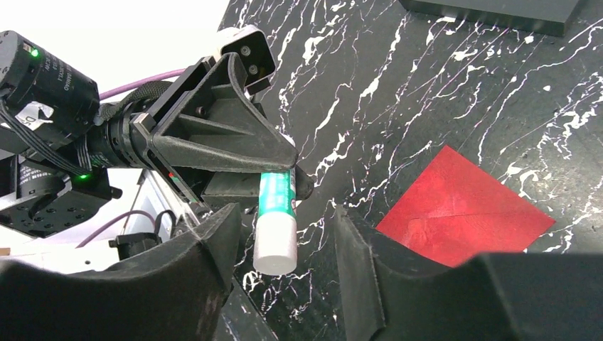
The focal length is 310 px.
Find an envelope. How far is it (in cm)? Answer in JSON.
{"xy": [459, 217], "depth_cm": 29.0}
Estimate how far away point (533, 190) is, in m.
0.258
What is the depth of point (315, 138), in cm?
41.6
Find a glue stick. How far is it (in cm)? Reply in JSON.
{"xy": [275, 248], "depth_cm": 13.4}
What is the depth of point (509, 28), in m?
0.283
